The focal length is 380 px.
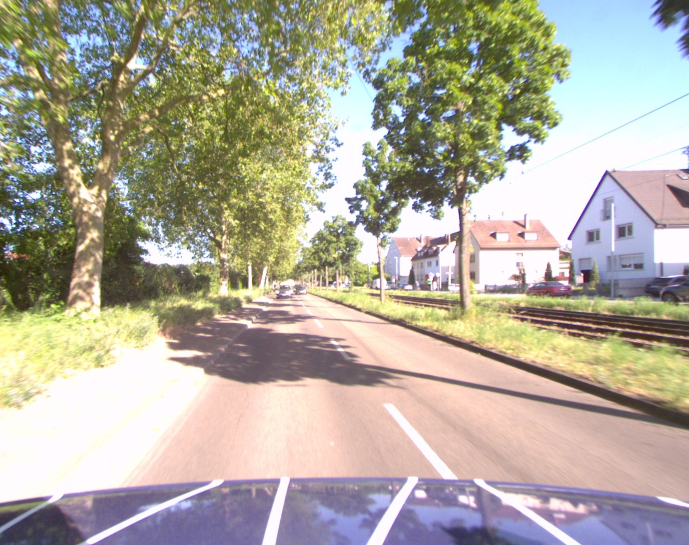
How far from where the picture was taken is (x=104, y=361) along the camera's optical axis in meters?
5.88

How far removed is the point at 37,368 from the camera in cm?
486

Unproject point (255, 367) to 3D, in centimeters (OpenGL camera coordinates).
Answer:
(-188, -197, -753)

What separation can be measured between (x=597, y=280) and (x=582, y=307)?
20749 mm

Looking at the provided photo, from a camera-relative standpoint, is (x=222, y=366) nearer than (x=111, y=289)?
Yes

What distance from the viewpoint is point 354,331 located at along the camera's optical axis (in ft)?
44.5

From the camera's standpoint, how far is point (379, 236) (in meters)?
22.3

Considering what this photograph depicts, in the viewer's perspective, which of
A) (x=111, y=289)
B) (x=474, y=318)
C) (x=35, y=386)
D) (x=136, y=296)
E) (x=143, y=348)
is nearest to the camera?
(x=35, y=386)

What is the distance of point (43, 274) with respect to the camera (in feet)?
46.3

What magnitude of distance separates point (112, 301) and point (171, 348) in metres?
13.4

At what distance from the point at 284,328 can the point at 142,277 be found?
1572 cm

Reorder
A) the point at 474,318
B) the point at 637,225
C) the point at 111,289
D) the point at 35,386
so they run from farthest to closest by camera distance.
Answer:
the point at 637,225, the point at 111,289, the point at 474,318, the point at 35,386

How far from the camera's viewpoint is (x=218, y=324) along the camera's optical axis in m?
14.8

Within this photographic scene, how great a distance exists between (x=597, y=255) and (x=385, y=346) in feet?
129

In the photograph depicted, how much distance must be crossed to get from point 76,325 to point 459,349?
870cm

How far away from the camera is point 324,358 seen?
8981mm

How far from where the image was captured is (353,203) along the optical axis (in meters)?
23.8

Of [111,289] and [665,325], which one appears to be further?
[111,289]

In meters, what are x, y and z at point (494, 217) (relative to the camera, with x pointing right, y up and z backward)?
(24.42, 9.11, -69.65)

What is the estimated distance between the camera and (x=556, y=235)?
67.1m

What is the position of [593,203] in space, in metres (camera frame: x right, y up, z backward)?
(24.16, 6.71, -42.69)

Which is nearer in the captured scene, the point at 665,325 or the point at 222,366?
the point at 222,366

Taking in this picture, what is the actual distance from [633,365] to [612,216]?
3894 centimetres
